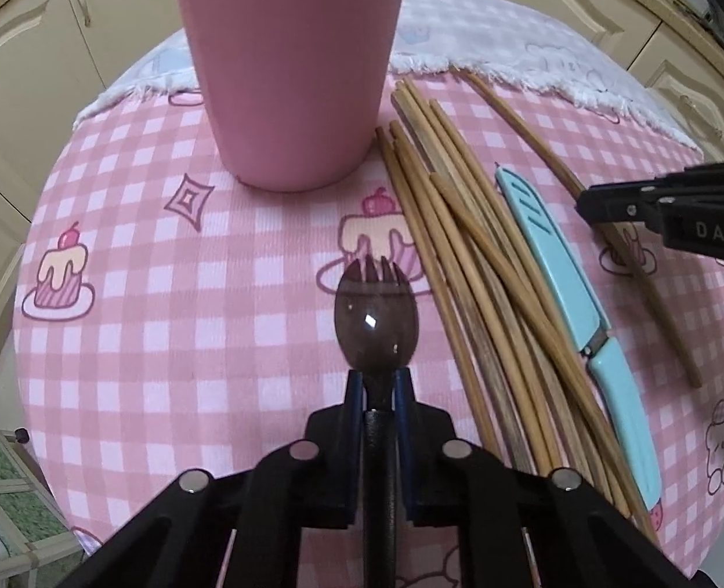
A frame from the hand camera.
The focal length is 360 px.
Q1. Next, the distance between the point at 128,123 and the point at 143,149. (in mm)
A1. 32 mm

Q2. From the camera, how far is the point at 143,149, in mm?
A2. 155 mm

Q3. Which one is closer to the lens, the point at 348,269 or the point at 357,544, in this image?
A3. The point at 357,544

Q4. Depth estimate for the point at 128,123, please. (in mm)
A4. 161 mm

Q5. Where along the depth axis is the point at 445,574, counting from the camera, in mm?
A5. 104 mm

Q6. How far apart, point to point, are the point at 357,544 and the point at 445,574, in mm?
A6. 38 mm

Q7. Quick one: depth of the point at 522,448, in mm?
A7. 121 mm

Q8. The point at 321,383 is how far from the point at 522,448, in mm?
A8. 83 mm

